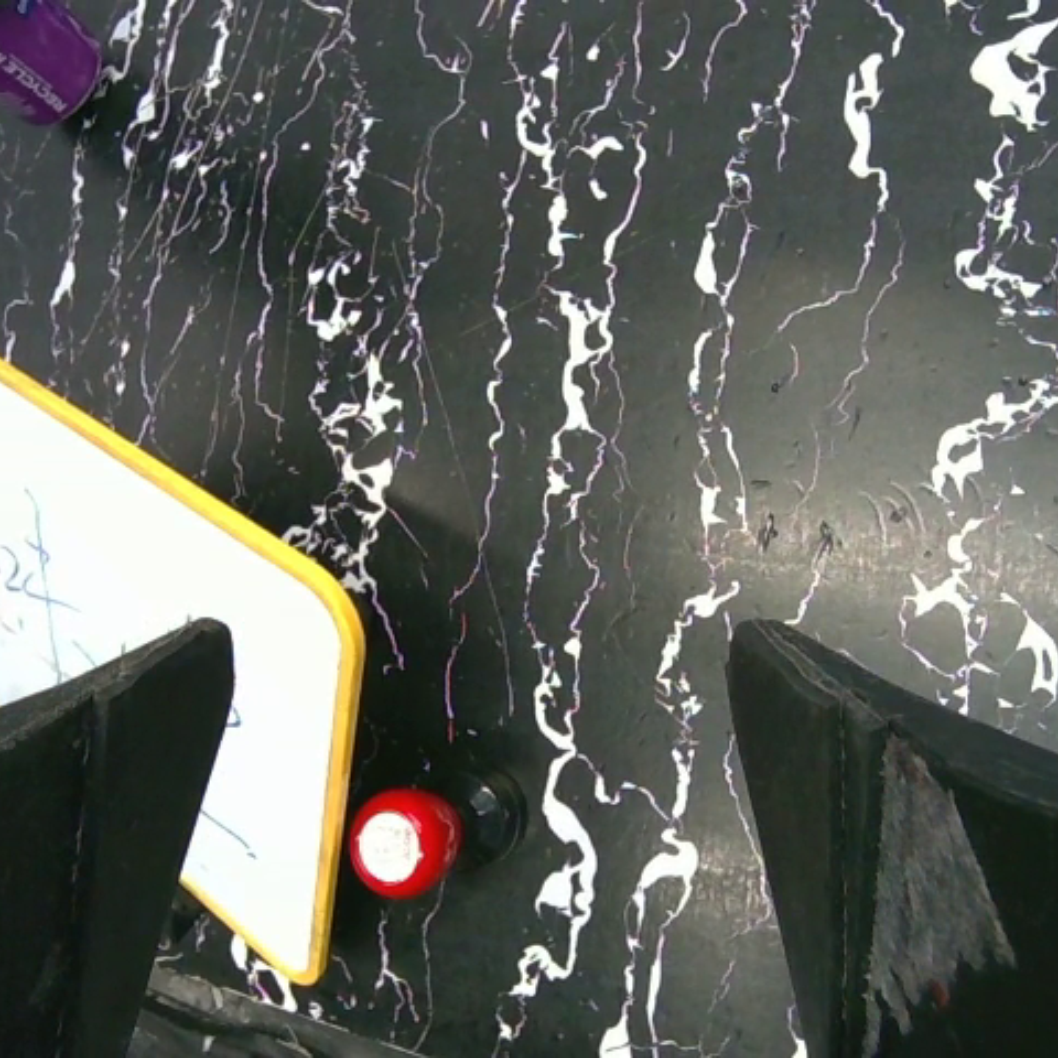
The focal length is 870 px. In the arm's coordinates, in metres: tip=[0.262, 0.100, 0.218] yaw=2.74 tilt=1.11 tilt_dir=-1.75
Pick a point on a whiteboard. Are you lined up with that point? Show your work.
Whiteboard: at (49, 549)
Spot straight below the gripper: (705, 670)
Offset right in the image: about -0.226 m
Offset up in the image: about 0.044 m
Image right, in the arm's axes = (cos(yaw), sin(yaw)) = (cos(2.74), sin(2.74)) = (-0.920, 0.391)
Image up, in the arm's axes = (-sin(yaw), cos(yaw)) = (-0.391, -0.920)
Move = offset right * image right + offset up * image up = -0.226 * (-0.920, 0.391) + 0.044 * (-0.391, -0.920) = (0.191, -0.129) m
New position = tip + move = (0.262, 0.100) + (0.191, -0.129) = (0.453, -0.029) m
Length of the move = sqrt(0.191^2 + (-0.129)^2) = 0.230 m
Lined up (within 0.02 m)? 0.230 >= 0.02, so no
